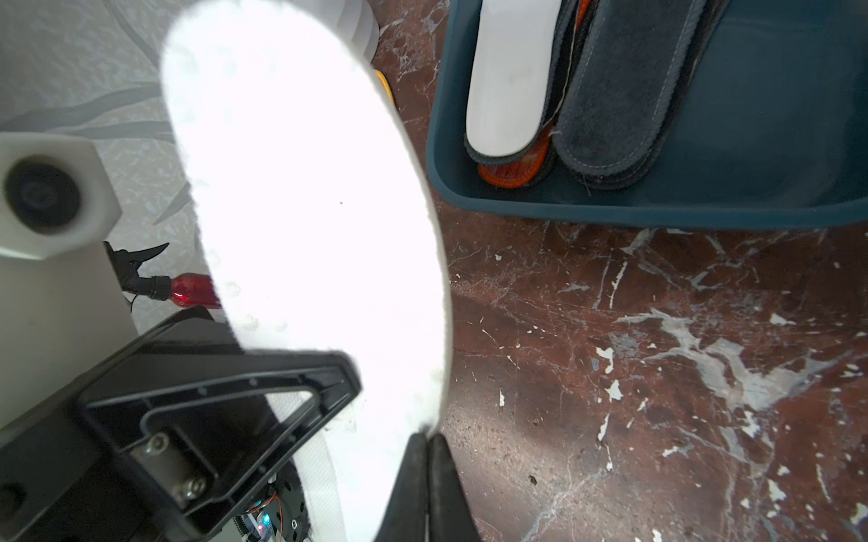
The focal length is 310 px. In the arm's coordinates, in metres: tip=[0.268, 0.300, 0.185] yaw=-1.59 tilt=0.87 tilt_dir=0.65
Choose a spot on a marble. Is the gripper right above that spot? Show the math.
Marble: at (658, 394)
Spot straight below the gripper: (559, 381)
Gap right in the image ≈ 0.060 m
Gap up in the image ≈ -0.002 m
Image right, in the arm's axes = (cos(yaw), sin(yaw)) = (cos(-1.59), sin(-1.59)) = (-0.019, -1.000)
Image up, in the arm's axes = (-sin(yaw), cos(yaw)) = (1.000, -0.019)
Move = gap right · image right + gap up · image up = 0.060 · (-0.019, -1.000) + (-0.002) · (1.000, -0.019) = (-0.003, -0.060) m
Target = tip + move = (0.268, 0.300) + (-0.003, -0.060) = (0.265, 0.240) m
Distance to move = √((-0.003)² + (-0.060)²) = 0.060 m
Lined up (within 0.02 m)? 0.060 ≥ 0.02, so no
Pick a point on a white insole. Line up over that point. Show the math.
White insole: at (323, 243)
Spot straight below the gripper: (559, 381)
Gap right in the image ≈ -0.014 m
Gap up in the image ≈ 0.056 m
Image right, in the arm's axes = (cos(yaw), sin(yaw)) = (cos(-1.59), sin(-1.59)) = (-0.019, -1.000)
Image up, in the arm's axes = (-sin(yaw), cos(yaw)) = (1.000, -0.019)
Move = gap right · image right + gap up · image up = -0.014 · (-0.019, -1.000) + 0.056 · (1.000, -0.019) = (0.056, 0.013) m
Target = tip + move = (0.268, 0.300) + (0.056, 0.013) = (0.324, 0.313) m
Distance to move = √(0.056² + 0.013²) = 0.057 m
Lined up to begin with (within 0.02 m)? 0.057 ≥ 0.02, so no
